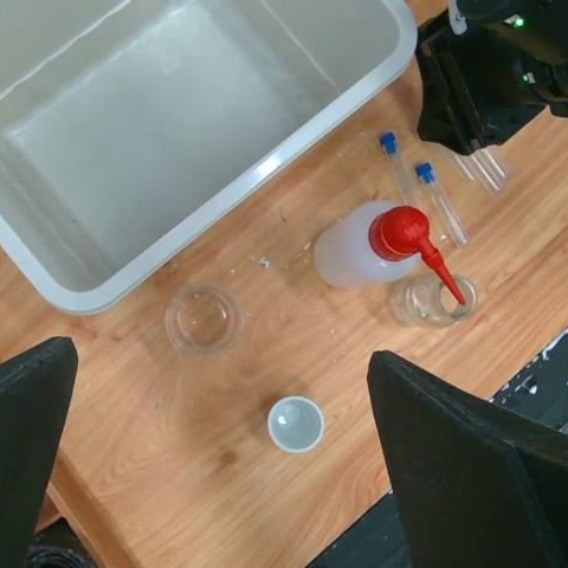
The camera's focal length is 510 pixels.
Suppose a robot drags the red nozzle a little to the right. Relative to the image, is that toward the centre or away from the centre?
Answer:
Away from the centre
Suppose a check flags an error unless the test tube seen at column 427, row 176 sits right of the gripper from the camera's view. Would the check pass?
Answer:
Yes
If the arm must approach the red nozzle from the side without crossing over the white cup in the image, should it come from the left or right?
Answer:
Right
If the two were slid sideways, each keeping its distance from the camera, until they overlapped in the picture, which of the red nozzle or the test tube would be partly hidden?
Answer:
The test tube
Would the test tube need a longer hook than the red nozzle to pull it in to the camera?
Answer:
Yes
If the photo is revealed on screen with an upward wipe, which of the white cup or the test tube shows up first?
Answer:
The white cup
